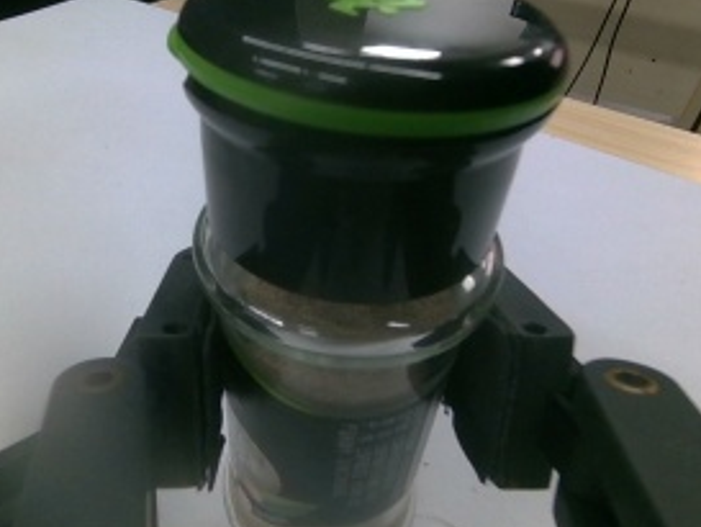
[request] how far is the spot at 19,417 from the spot at 478,68 in real life
(in inches) A rough figure will do.
[reply] roughly 7 inches
[request] Find the distance between the spot at 558,191 and the lid located at 365,21. (in inches) A rough figure will do.
[reply] Somewhere around 9 inches.
[request] Which is the more faraway one, the spot at 640,101 or the lid located at 365,21?
[reply] The spot at 640,101 is the farther one.
[request] Give me the depth of the spot at 65,57. (in inches) A rough figure will do.
[reply] That's 14 inches.
[request] Can you tell how far the spot at 145,134 is from the camera (inches)? A rough figure will do.
[reply] 11 inches.
[request] depth from camera for the spot at 478,68
(in inches) A rough figure will do.
[reply] Depth: 2 inches.
[request] Checking: how far is the spot at 597,181 from my camera right now (inches)? A rough figure will do.
[reply] Close to 11 inches.
